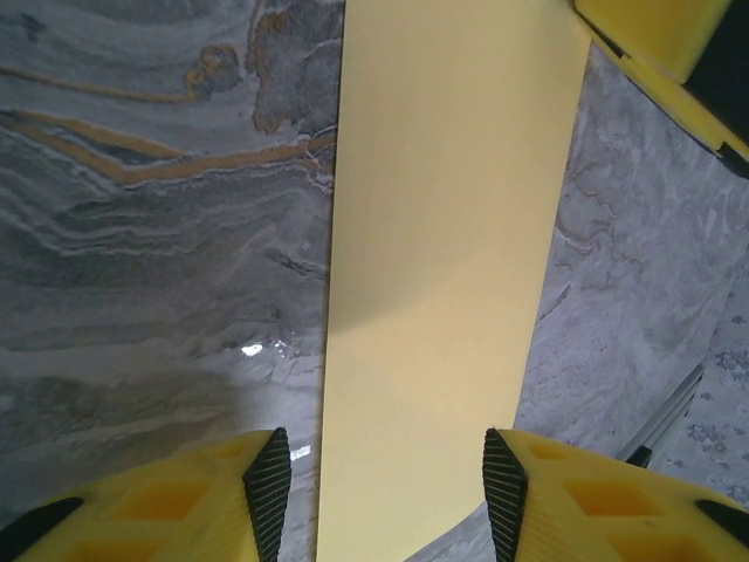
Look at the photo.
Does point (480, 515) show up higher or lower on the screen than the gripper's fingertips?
Point (480, 515) is lower in the picture.
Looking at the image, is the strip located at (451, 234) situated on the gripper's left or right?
The lateral correction needed for the strip located at (451, 234) is to the right.
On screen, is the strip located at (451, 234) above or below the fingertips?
In the shot, the strip located at (451, 234) is above the fingertips.
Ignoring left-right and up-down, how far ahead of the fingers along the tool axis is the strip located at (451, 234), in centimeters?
The strip located at (451, 234) lies ahead of the gripper tips, along the gripper axis, by 5 centimeters.
